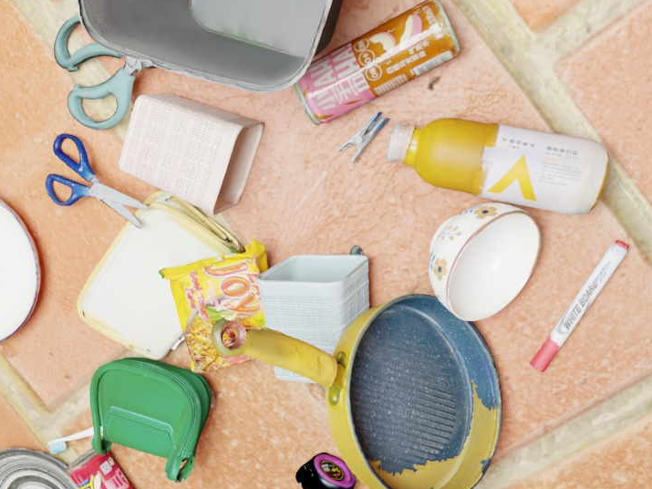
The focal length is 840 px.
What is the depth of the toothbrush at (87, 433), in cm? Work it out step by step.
Edge pixels: (48, 449), (216, 397)
Real span across the view ≈ 20.4 cm
Span in pixels = sqrt((216 - 48)^2 + (449 - 397)^2) = 176 px
Depth = focal length * real span / span in pixels = 840 * 20.4 / 176 = 97.4 cm
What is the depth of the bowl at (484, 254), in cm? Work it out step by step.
Edge pixels: (484, 203), (484, 319)
Real span across the view ≈ 10.9 cm
Span in pixels = 319 - 203 = 116 px
Depth = focal length * real span / span in pixels = 840 * 10.9 / 116 = 78.9 cm
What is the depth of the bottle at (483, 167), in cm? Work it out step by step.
Edge pixels: (389, 143), (604, 182)
Real span across the view ≈ 20.0 cm
Span in pixels = sqrt((604 - 389)^2 + (182 - 143)^2) = 219 px
Depth = focal length * real span / span in pixels = 840 * 20.0 / 219 = 76.7 cm
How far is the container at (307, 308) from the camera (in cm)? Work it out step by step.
Edge pixels: (260, 301), (370, 301)
Real span across the view ≈ 10.9 cm
Span in pixels = 370 - 260 = 110 px
Depth = focal length * real span / span in pixels = 840 * 10.9 / 110 = 83.2 cm
